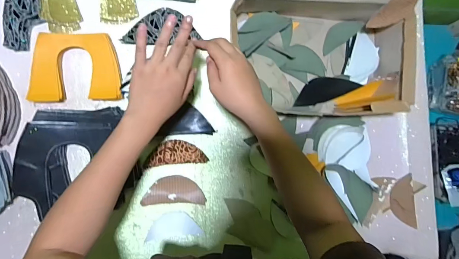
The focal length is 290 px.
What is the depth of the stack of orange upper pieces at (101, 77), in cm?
52.4
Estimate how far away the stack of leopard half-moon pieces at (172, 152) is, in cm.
55.8
